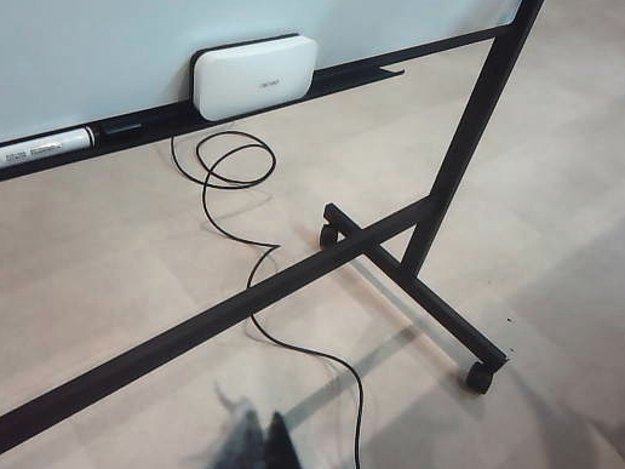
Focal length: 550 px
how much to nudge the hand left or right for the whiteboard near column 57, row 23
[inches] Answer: 6.7 in to the left
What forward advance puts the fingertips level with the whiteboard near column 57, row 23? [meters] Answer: 0.329 m
